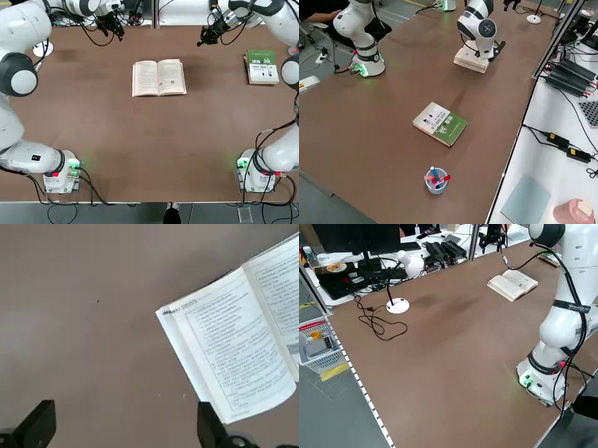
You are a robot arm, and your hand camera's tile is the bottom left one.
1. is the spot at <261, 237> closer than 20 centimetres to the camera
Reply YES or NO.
NO
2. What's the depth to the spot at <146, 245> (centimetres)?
approx. 38.7 centimetres
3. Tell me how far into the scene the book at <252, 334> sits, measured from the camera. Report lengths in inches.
approx. 15.6 inches
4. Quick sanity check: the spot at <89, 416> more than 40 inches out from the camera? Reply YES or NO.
NO
